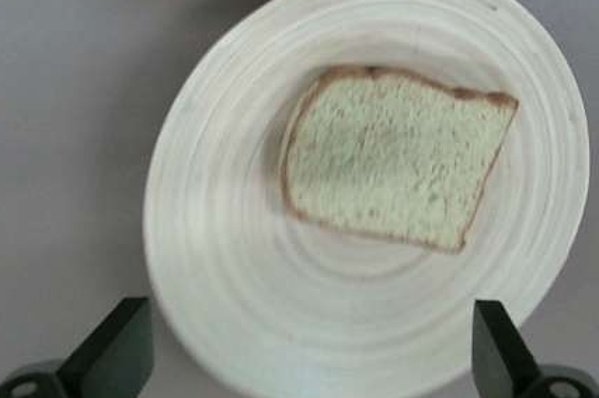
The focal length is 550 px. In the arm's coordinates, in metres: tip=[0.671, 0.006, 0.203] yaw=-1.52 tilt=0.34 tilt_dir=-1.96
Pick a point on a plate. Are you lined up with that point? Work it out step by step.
Plate: at (316, 320)
Spot straight below the gripper: (240, 165)
Offset right in the picture ≈ 0.046 m
Offset up in the picture ≈ -0.120 m
Picture right, in the arm's axes = (cos(yaw), sin(yaw)) = (cos(-1.52), sin(-1.52)) = (0.051, -0.999)
Picture up, in the arm's axes = (-sin(yaw), cos(yaw)) = (0.999, 0.051)
Move = offset right · picture right + offset up · picture up = 0.046 · (0.051, -0.999) + (-0.120) · (0.999, 0.051) = (-0.118, -0.052) m
New position = tip + move = (0.671, 0.006) + (-0.118, -0.052) = (0.553, -0.046) m
Distance to move = √((-0.118)² + (-0.052)²) = 0.129 m
Lined up (within 0.02 m)? 0.129 ≥ 0.02, so no
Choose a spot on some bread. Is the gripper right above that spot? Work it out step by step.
Bread: at (390, 152)
Spot straight below the gripper: (240, 165)
Offset right in the picture ≈ 0.093 m
Offset up in the picture ≈ 0.003 m
Picture right, in the arm's axes = (cos(yaw), sin(yaw)) = (cos(-1.52), sin(-1.52)) = (0.051, -0.999)
Picture up, in the arm's axes = (-sin(yaw), cos(yaw)) = (0.999, 0.051)
Move = offset right · picture right + offset up · picture up = 0.093 · (0.051, -0.999) + 0.003 · (0.999, 0.051) = (0.008, -0.093) m
New position = tip + move = (0.671, 0.006) + (0.008, -0.093) = (0.679, -0.087) m
Distance to move = √(0.008² + (-0.093)²) = 0.093 m
Lined up (within 0.02 m)? 0.093 ≥ 0.02, so no
